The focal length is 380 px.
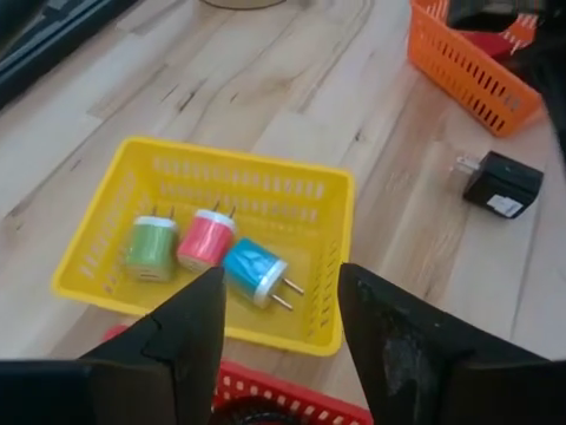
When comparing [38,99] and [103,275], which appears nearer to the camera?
[103,275]

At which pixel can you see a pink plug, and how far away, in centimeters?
[205, 237], 23.9 centimeters

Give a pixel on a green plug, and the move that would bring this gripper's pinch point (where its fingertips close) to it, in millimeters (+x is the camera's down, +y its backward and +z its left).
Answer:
(151,249), offset (3, -122, 83)

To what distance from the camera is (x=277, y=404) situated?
0.594ft

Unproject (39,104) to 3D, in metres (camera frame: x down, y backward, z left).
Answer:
(-0.101, -0.336, 0.226)

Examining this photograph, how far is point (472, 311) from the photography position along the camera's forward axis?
10.16 inches

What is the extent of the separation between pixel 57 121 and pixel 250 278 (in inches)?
9.45

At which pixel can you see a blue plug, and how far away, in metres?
(257, 270), 0.230 metres

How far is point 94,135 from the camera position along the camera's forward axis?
32.0 centimetres

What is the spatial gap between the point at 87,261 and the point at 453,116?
12.63 inches

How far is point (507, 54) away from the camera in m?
0.38

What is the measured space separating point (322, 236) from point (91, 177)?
18.9cm

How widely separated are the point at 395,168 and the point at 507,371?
282mm

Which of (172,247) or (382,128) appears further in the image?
(382,128)

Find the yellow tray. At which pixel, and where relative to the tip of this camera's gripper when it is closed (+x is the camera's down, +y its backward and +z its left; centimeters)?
[96, 255], offset (0.5, -10.9, 11.2)

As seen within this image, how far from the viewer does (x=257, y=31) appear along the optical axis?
0.41 m

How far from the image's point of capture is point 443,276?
0.27 metres

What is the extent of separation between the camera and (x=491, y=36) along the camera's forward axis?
39.2 centimetres

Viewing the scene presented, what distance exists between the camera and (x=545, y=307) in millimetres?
263

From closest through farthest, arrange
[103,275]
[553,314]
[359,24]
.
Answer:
[103,275], [553,314], [359,24]

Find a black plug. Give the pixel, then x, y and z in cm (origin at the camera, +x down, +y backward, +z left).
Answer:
[504,187], at (-1.8, -27.8, -15.3)

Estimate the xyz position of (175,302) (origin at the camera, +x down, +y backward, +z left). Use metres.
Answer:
(0.019, -0.078, 0.023)
